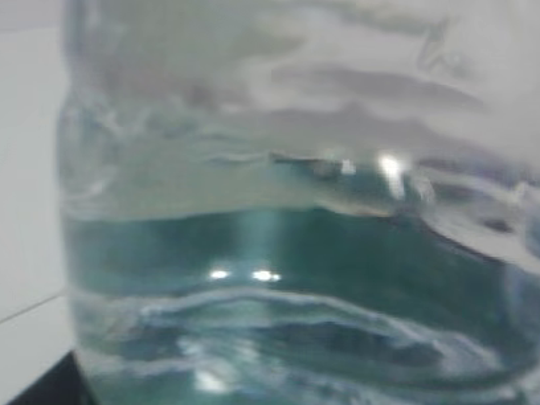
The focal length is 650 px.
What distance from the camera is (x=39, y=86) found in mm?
775

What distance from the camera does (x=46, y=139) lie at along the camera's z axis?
0.649 metres

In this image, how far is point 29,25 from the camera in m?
0.967

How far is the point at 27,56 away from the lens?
34.24 inches

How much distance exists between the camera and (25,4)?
37.31 inches

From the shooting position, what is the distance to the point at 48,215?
0.527 meters

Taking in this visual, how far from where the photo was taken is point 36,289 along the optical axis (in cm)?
44.4

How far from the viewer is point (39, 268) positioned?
46.5 centimetres

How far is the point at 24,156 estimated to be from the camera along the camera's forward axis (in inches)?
24.15
